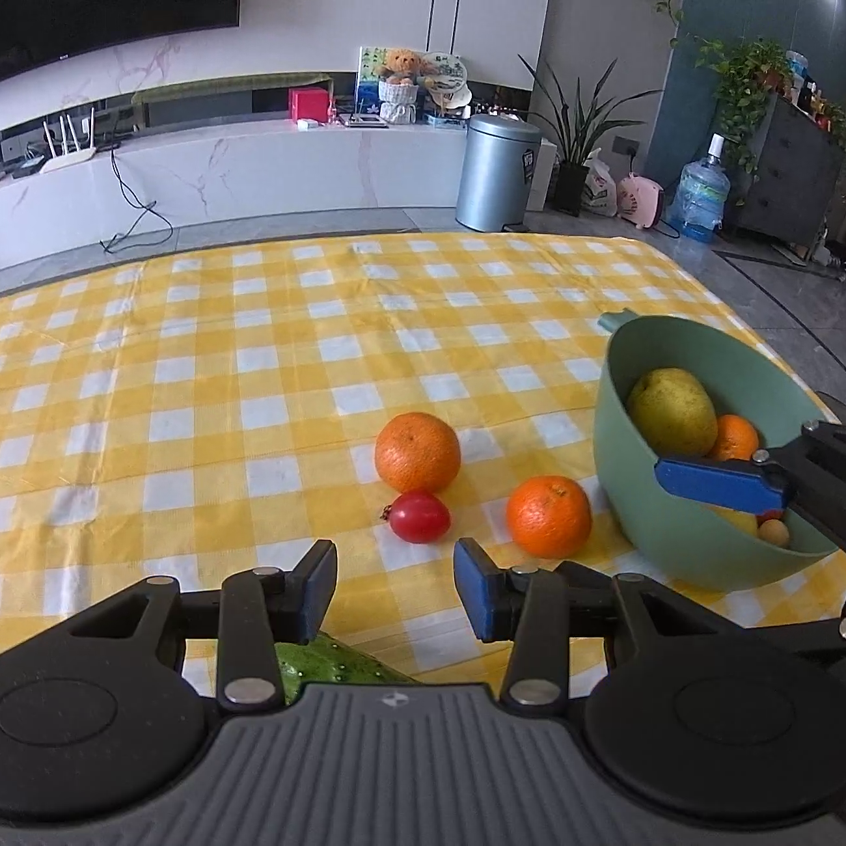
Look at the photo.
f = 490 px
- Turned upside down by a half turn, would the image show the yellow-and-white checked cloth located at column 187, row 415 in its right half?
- yes
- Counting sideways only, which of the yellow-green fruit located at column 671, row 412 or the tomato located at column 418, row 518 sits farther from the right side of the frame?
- the tomato
